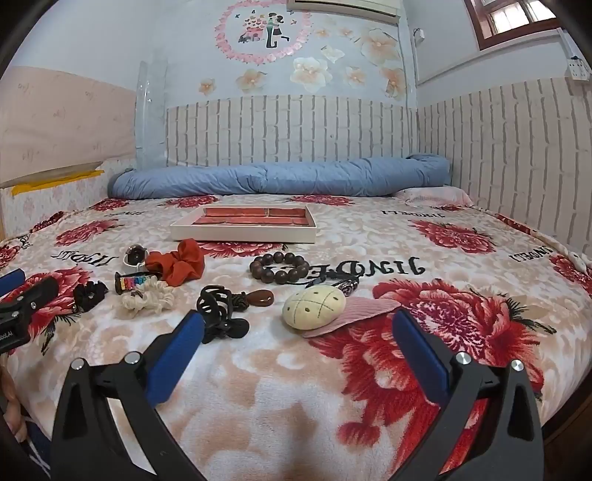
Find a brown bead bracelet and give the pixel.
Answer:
[280,267]

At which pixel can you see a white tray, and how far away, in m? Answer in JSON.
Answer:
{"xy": [241, 234], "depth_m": 0.469}

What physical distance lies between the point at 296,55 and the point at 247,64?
1.119ft

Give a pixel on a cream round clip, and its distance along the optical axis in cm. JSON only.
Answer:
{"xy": [315, 306], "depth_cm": 19.5}

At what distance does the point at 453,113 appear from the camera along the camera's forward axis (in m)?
0.918

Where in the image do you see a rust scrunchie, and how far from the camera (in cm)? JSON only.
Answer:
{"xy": [183, 262], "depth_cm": 30.8}

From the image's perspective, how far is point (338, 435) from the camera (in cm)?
10.7

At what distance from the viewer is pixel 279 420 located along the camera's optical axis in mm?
119

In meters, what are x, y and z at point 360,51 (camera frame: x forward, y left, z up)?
(1.157, -0.458, 1.366)

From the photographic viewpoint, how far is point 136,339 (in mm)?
170

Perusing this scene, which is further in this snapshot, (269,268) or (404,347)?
(269,268)

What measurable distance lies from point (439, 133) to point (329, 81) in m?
0.797

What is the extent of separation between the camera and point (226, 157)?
142.0cm

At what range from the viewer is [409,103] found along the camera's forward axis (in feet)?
4.238

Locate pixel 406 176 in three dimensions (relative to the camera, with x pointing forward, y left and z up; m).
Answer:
(1.007, -0.543, 0.328)

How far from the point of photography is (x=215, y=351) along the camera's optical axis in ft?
0.572

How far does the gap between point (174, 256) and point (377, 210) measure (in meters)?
0.696

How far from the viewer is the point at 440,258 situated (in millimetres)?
389

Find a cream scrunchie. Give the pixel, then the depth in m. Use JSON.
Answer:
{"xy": [148, 298], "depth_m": 0.223}

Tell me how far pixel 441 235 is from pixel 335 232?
300mm

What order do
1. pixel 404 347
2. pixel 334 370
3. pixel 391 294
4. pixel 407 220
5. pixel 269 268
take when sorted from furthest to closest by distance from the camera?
pixel 407 220 > pixel 269 268 > pixel 391 294 > pixel 334 370 > pixel 404 347

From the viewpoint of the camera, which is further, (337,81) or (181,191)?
(337,81)
